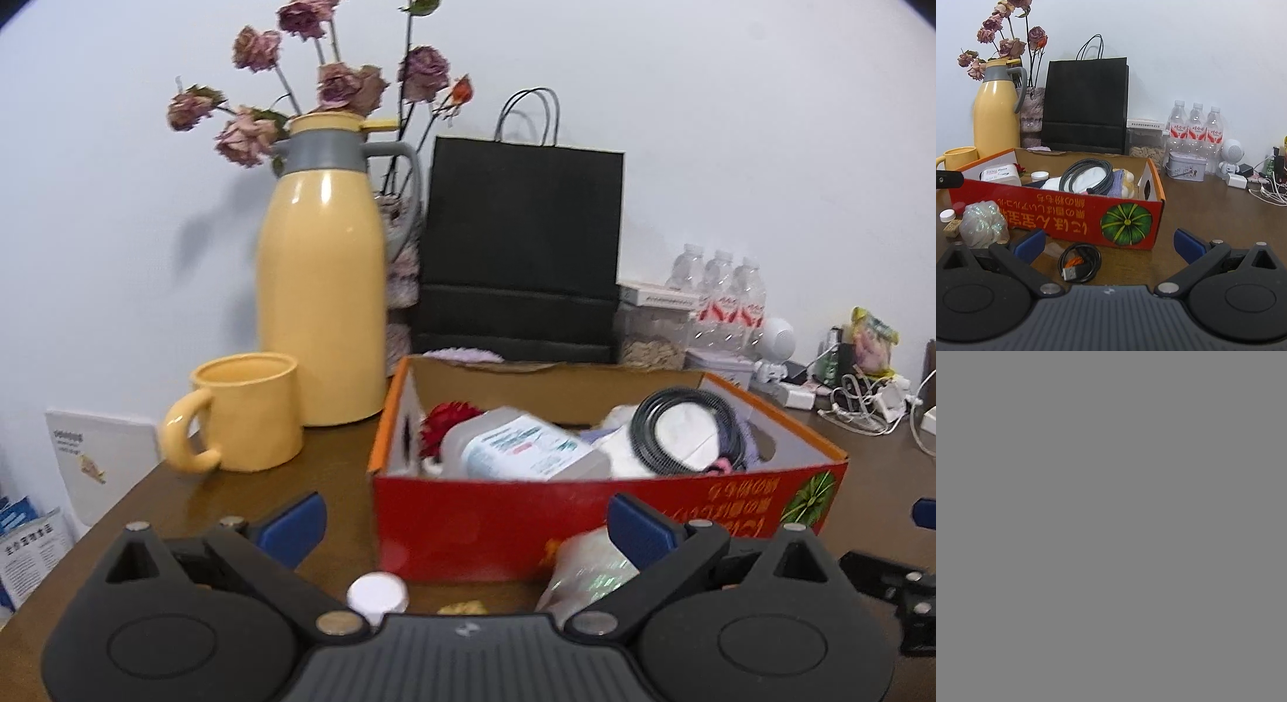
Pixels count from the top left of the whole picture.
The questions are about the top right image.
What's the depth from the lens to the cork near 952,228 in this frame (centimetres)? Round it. 21 cm.
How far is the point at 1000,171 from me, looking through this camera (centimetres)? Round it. 28 cm.
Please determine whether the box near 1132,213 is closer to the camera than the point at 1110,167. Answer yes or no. Yes.
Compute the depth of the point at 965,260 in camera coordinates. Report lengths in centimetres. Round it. 6 cm.
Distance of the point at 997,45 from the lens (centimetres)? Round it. 62 cm.
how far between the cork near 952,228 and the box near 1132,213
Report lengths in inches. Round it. 10 in.
